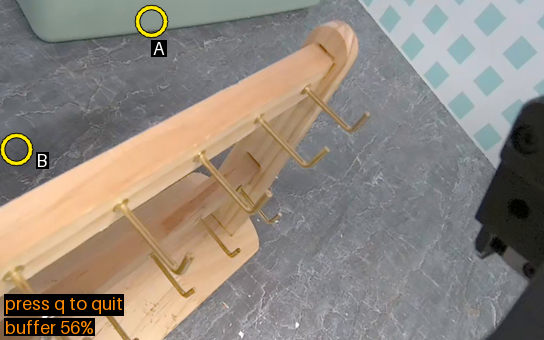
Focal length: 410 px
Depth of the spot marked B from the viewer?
Looks like 12.1 in.
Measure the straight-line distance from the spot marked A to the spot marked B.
About 7.7 in apart.
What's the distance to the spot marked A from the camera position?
The depth is 17.1 in.
